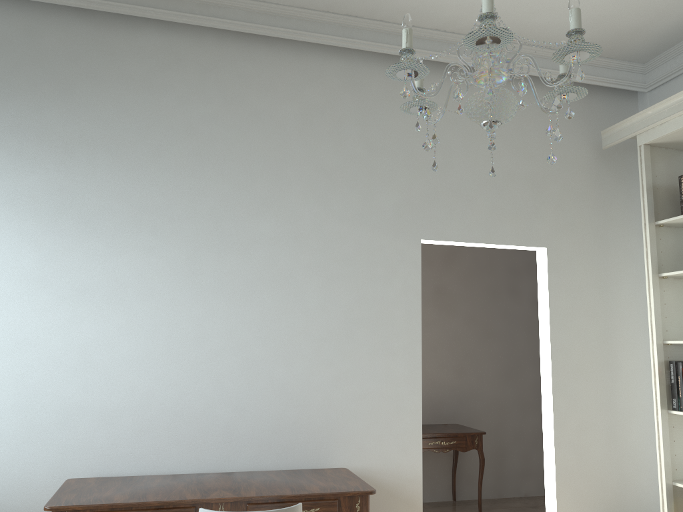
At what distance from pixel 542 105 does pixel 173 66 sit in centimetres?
240

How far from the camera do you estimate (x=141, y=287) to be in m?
3.24

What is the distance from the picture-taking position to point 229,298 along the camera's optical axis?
3.35 metres

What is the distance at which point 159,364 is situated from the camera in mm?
3205

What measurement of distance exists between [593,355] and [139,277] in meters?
2.91

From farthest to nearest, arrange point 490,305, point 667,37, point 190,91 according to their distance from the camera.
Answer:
point 490,305 > point 667,37 > point 190,91

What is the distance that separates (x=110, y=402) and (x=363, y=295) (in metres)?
1.52

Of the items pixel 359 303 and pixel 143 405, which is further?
pixel 359 303

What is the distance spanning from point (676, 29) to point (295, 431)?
11.2ft

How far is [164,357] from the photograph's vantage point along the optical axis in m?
3.22

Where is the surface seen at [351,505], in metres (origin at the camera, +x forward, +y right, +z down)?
(2.76, 0.05, 1.16)

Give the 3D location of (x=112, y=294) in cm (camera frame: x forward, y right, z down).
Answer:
(319, -124, 21)

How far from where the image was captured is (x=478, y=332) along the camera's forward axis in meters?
5.51

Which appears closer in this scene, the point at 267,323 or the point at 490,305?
the point at 267,323

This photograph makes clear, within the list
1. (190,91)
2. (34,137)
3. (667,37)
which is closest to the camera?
(34,137)

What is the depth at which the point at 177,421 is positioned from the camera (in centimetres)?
319

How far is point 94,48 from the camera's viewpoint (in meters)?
3.35

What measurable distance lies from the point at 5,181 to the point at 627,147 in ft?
13.2

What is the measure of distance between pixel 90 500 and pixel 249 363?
1.07 metres

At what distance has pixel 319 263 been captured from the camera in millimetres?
3520

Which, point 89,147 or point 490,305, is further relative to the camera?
point 490,305

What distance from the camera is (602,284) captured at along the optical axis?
4.02m

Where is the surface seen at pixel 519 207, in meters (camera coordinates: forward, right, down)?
(3.94, 1.19, -0.33)
